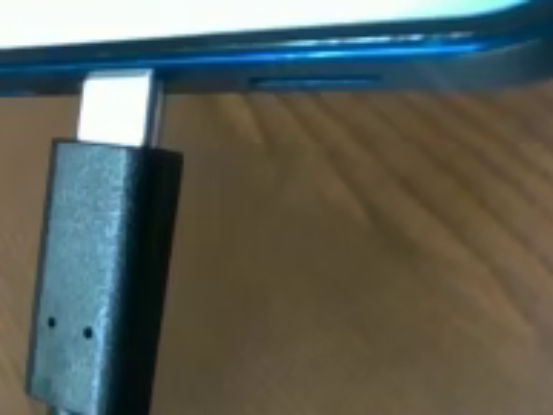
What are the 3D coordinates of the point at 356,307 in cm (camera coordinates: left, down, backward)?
(-3.2, 4.3, -41.2)

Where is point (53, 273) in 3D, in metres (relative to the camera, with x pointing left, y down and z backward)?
(0.022, 0.006, -0.088)

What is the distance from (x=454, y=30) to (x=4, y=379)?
446 mm

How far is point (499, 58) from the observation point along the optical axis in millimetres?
76

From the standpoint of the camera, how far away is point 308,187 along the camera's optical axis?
1.474ft

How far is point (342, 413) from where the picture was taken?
0.394 metres

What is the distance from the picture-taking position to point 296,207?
44.8 cm

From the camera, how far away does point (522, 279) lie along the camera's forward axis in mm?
390

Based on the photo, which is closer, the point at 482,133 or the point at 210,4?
the point at 210,4

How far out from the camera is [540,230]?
396 mm

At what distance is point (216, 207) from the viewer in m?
0.467

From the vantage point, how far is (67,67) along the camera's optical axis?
0.287 feet

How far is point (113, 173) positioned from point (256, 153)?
1.266ft

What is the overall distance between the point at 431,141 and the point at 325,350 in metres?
0.102
